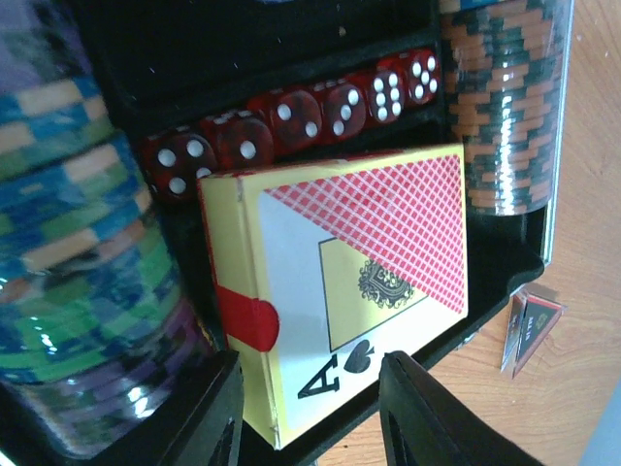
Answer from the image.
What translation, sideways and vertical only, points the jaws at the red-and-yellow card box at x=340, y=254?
Right 0.3 inches / up 1.0 inches
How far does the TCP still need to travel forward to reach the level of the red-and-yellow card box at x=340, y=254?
0.6 inches
